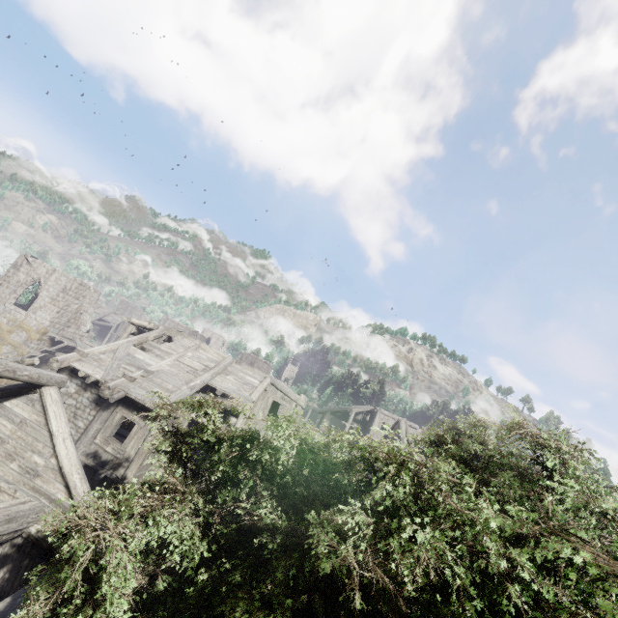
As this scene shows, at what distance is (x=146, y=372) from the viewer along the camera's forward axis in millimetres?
13750

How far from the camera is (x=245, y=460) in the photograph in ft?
20.9

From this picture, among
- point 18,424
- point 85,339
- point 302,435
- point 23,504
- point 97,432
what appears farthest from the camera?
point 85,339

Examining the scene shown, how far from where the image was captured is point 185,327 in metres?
50.2

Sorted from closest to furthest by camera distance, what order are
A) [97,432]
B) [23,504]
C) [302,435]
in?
1. [302,435]
2. [23,504]
3. [97,432]

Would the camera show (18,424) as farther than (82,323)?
No

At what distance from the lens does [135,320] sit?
746 inches

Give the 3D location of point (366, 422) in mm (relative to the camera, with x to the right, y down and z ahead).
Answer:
(6967, 13758, 37469)

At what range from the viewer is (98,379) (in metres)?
12.4

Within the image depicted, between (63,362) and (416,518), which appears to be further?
(63,362)

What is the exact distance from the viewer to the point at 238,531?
19.7 ft

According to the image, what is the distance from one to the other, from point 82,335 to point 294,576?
107ft

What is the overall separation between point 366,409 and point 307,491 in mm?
30605

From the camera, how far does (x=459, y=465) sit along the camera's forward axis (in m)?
5.76

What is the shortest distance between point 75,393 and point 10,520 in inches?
240

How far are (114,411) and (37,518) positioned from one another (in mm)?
4781

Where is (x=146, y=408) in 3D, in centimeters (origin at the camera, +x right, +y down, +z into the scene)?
(-661, 406, 1256)

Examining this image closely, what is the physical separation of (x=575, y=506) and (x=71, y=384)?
52.7ft

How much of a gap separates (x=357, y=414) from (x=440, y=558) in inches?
1587

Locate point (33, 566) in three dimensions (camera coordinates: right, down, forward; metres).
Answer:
(-7.21, 6.73, 8.08)

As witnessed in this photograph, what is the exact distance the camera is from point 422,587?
3561 millimetres

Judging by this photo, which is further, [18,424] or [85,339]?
[85,339]

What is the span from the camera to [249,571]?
512 cm
